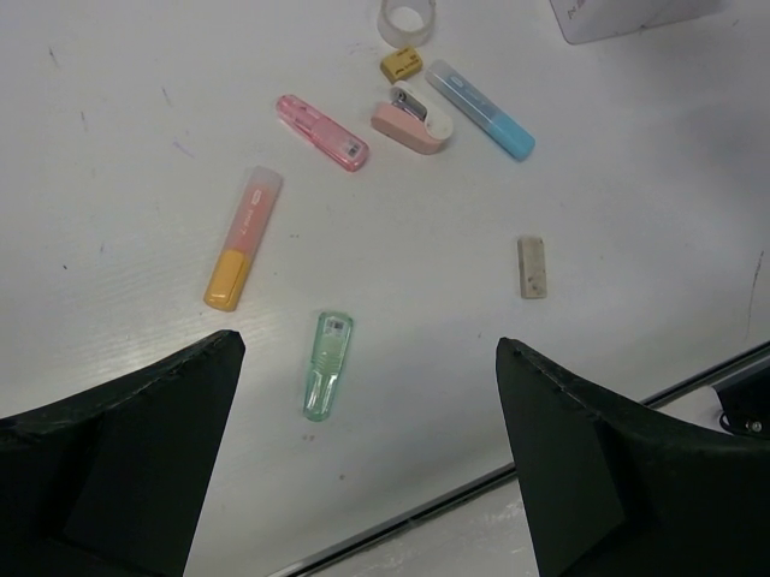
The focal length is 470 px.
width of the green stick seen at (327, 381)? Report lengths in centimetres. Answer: 2.5
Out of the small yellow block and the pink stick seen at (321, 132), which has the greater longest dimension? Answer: pink stick
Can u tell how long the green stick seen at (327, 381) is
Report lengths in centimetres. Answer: 8.6
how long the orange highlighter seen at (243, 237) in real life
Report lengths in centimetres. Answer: 11.9
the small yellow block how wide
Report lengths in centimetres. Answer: 2.5
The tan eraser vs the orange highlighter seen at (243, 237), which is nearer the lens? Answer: orange highlighter
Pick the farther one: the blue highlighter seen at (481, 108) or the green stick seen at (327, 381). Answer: blue highlighter
